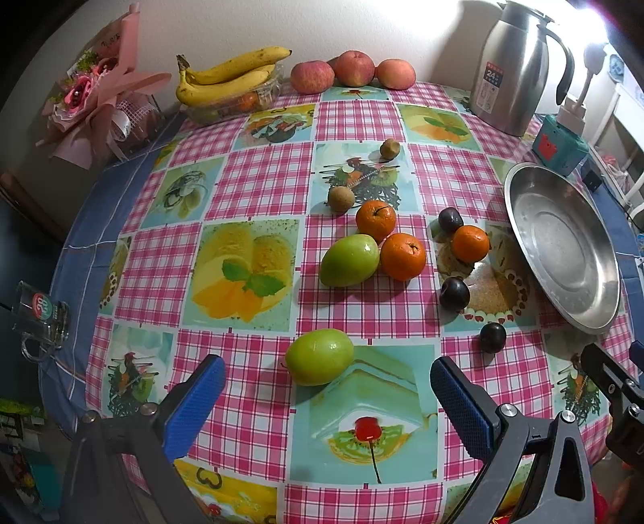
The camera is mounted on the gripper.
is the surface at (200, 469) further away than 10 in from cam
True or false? false
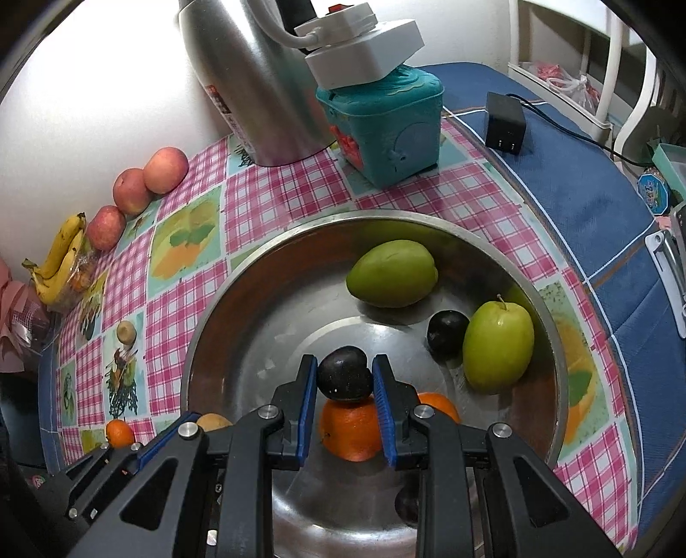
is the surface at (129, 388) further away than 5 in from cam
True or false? true
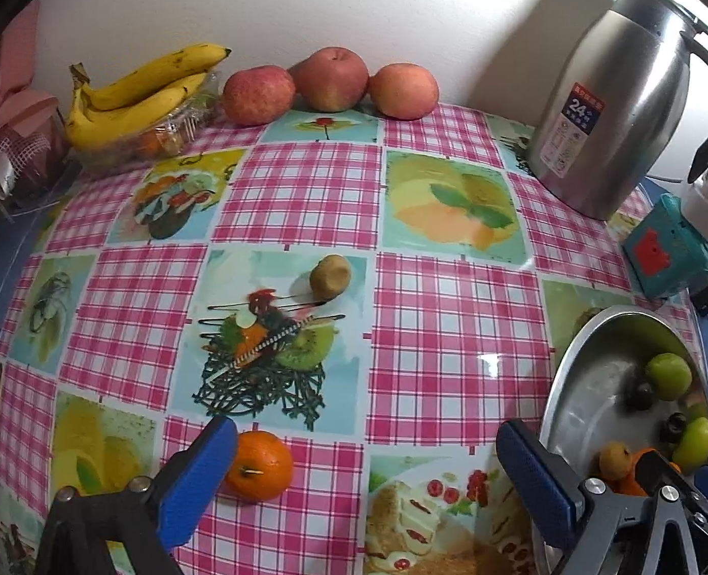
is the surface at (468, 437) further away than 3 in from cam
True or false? true
